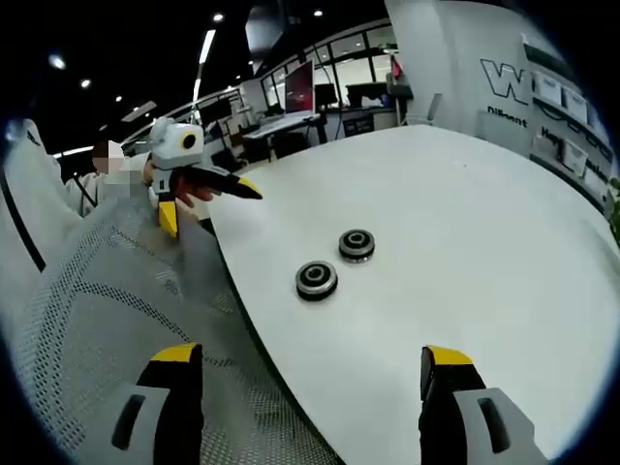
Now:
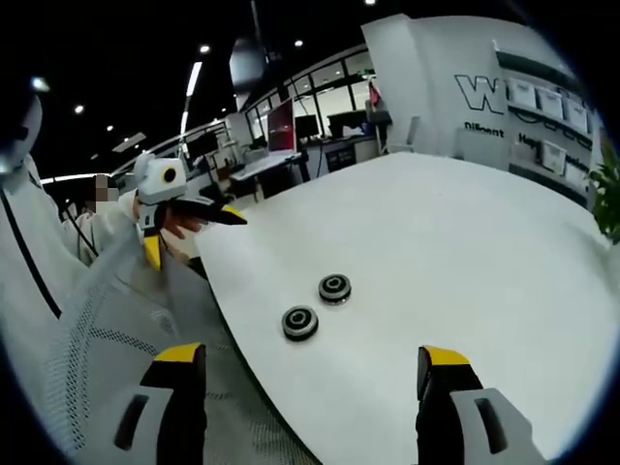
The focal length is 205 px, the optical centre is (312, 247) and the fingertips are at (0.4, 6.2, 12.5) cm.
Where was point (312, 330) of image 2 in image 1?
[331, 289]
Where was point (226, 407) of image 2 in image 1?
[226, 376]
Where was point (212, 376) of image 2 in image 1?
[212, 339]
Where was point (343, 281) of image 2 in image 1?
[367, 237]
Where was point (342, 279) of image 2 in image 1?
[365, 235]
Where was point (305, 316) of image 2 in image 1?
[323, 272]
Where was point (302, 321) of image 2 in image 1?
[320, 277]
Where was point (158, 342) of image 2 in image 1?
[160, 303]
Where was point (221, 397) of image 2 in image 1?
[221, 364]
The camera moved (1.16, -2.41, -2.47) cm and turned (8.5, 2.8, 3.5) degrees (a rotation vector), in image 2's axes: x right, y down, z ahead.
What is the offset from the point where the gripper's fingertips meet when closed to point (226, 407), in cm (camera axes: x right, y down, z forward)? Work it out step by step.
Same point in image 1: (226, 376)
Lens distortion: too large to triangulate
Depth by eye ≈ 14.5 cm
Right of the camera ≈ -8.6 cm
Down from the camera ≈ 16.0 cm
Offset = (right, down, depth) - fingertips = (-8.6, 16.0, 14.5) - (0.4, 6.2, 12.5) = (-9.0, 9.8, 2.0) cm
Between the fingers? no
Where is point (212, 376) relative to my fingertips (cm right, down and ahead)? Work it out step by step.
Same point in image 1: (212, 339)
Lens distortion: too large to triangulate
Depth by eye ≈ 17.9 cm
Right of the camera ≈ -11.3 cm
Down from the camera ≈ 14.6 cm
Offset = (right, down, depth) - fingertips = (-11.3, 14.6, 17.9) - (0.4, 6.2, 12.5) = (-11.7, 8.4, 5.4) cm
Between the fingers? no
